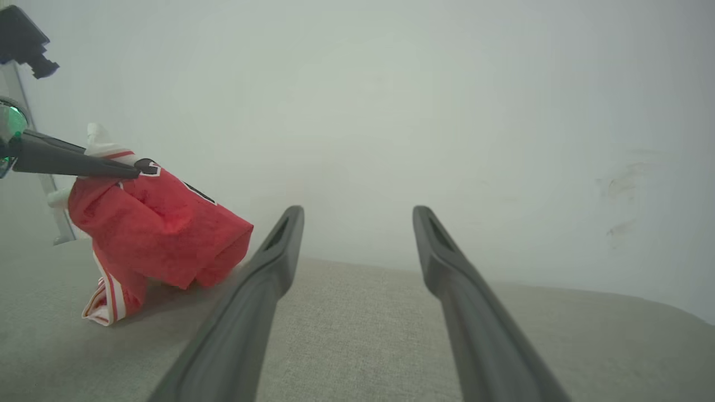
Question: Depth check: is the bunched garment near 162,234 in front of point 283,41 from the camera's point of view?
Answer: yes

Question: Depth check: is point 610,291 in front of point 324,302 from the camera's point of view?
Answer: no

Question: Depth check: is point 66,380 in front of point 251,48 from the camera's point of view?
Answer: yes

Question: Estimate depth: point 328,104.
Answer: 21in

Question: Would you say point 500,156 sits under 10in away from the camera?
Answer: no

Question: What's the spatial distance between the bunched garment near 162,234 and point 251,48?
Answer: 18in

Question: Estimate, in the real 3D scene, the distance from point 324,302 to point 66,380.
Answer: 10in

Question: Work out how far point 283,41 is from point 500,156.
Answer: 18in

